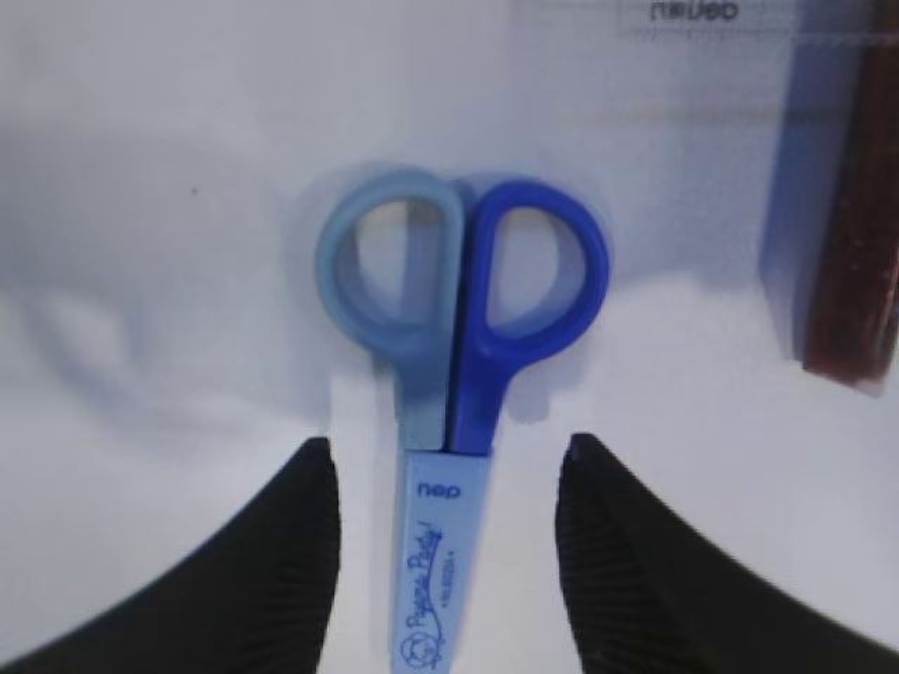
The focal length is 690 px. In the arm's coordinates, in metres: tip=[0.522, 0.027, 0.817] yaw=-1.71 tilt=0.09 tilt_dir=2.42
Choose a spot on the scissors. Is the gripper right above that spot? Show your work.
Scissors: at (454, 364)
Where the gripper would land: (448, 404)
Gap right in the picture ≈ 0.001 m
Gap up in the picture ≈ 0.007 m
Picture right, in the arm's axes = (cos(yaw), sin(yaw)) = (cos(-1.71), sin(-1.71)) = (-0.139, -0.990)
Picture up, in the arm's axes = (-sin(yaw), cos(yaw)) = (0.990, -0.139)
Move = gap right × picture right + gap up × picture up = 0.001 × (-0.139, -0.990) + 0.007 × (0.990, -0.139) = (0.007, -0.002) m
Goal = tip + move = (0.522, 0.027) + (0.007, -0.002) = (0.529, 0.025) m
Distance to move = √(0.007² + (-0.002)²) = 0.007 m
Lined up (within 0.02 m)? 0.007 < 0.02, so yes
